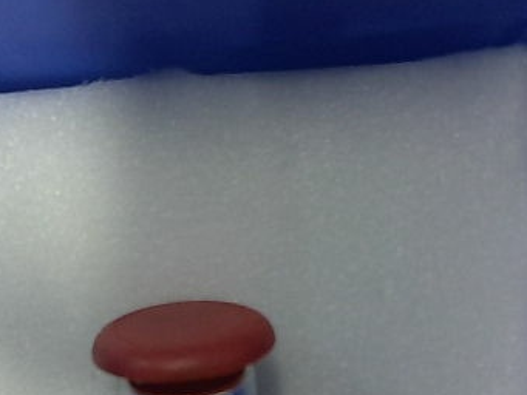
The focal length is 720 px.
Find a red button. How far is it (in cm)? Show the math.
Location: (184, 349)
Edges: (93, 348), (269, 348)
Apparent size = 269 - 93 = 176 px
Physical size ≈ 3.8 cm
Depth = focal length * physical size / apparent size = 720 * 3.8 / 176 = 15.5 cm
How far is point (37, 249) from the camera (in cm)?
16.8
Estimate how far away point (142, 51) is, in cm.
16.0
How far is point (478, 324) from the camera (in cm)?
16.9
